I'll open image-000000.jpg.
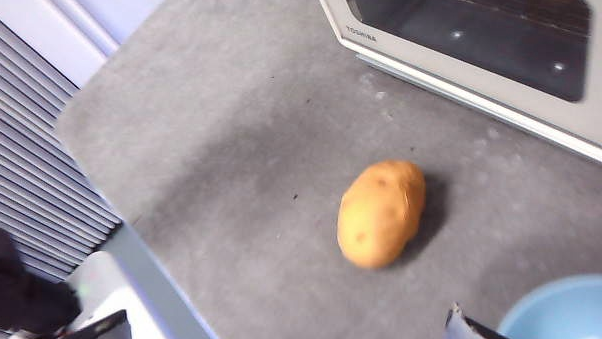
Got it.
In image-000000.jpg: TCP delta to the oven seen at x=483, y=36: 0.137 metres to the right; 0.087 metres up; 0.234 metres forward
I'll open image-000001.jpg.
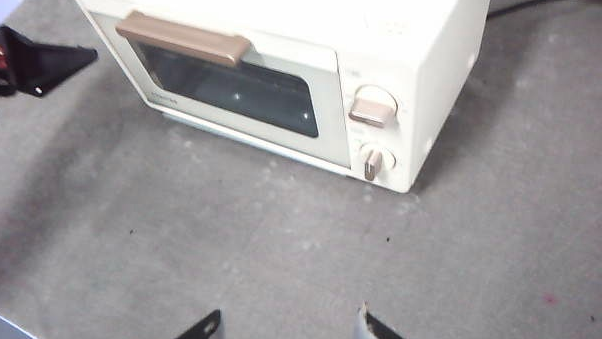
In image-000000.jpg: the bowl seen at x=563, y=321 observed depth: 0.292 metres
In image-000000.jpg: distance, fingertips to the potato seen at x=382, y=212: 0.233 metres
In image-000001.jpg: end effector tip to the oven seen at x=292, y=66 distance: 0.302 metres
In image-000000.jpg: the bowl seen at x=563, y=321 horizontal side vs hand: right
